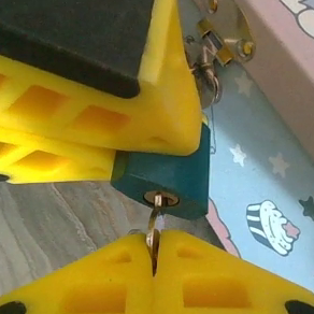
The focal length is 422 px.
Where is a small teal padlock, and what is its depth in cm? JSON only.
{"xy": [169, 176], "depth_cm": 9.0}
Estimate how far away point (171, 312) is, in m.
0.061
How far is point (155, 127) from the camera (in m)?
0.080
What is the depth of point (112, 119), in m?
0.078
